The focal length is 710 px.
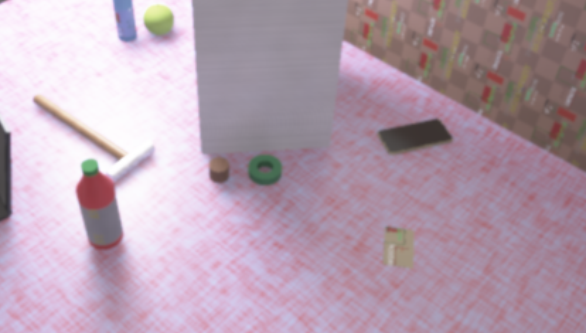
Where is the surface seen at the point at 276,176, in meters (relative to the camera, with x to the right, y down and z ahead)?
(-0.032, 0.019, 1.375)

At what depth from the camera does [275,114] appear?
1.373 m

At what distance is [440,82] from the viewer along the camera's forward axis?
1.716m

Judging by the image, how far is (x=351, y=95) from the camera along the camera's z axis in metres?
1.573

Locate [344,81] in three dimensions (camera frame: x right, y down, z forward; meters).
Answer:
(0.116, -0.192, 1.605)

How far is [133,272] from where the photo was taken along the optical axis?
1.231 m

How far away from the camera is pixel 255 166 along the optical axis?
1.389 meters

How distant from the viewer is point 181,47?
1661mm

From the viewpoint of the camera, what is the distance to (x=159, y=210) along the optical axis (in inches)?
52.24

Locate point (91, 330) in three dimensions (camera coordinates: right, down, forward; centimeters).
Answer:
(-32.8, 26.7, 115.1)

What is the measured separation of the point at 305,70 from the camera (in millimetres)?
1302

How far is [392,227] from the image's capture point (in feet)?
4.354
